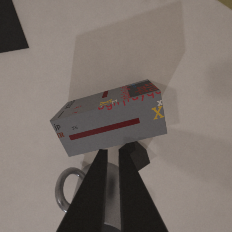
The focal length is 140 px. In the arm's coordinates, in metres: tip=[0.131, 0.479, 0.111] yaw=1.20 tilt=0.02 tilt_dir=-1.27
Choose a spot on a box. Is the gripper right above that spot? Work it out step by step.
Box: at (110, 118)
Spot straight below the gripper: (113, 132)
Gap right in the picture ~ -0.003 m
Gap up in the picture ~ 0.016 m
Picture right, in the arm's axes = (cos(yaw), sin(yaw)) = (cos(1.20), sin(1.20)) = (0.362, 0.932)
Picture up, in the arm's axes = (-sin(yaw), cos(yaw)) = (-0.932, 0.362)
Move = gap right * picture right + gap up * picture up = -0.003 * (0.362, 0.932) + 0.016 * (-0.932, 0.362) = (-0.016, 0.003) m
Target = tip + move = (0.131, 0.479) + (-0.016, 0.003) = (0.115, 0.482) m
Length of the move = sqrt((-0.016)**2 + 0.003**2) = 0.016 m
Lined up (within 0.02 m)? 0.016 < 0.02, so yes
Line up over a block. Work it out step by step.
Block: at (137, 154)
Spot straight below the gripper: (113, 132)
Gap right in the picture ~ 0.033 m
Gap up in the picture ~ -0.051 m
Picture right, in the arm's axes = (cos(yaw), sin(yaw)) = (cos(1.20), sin(1.20)) = (0.362, 0.932)
Picture up, in the arm's axes = (-sin(yaw), cos(yaw)) = (-0.932, 0.362)
Move = gap right * picture right + gap up * picture up = 0.033 * (0.362, 0.932) + (-0.051) * (-0.932, 0.362) = (0.059, 0.012) m
Target = tip + move = (0.131, 0.479) + (0.059, 0.012) = (0.190, 0.491) m
Length of the move = sqrt(0.059**2 + 0.012**2) = 0.060 m
Lined up to begin with (within 0.02 m)? 0.060 >= 0.02, so no
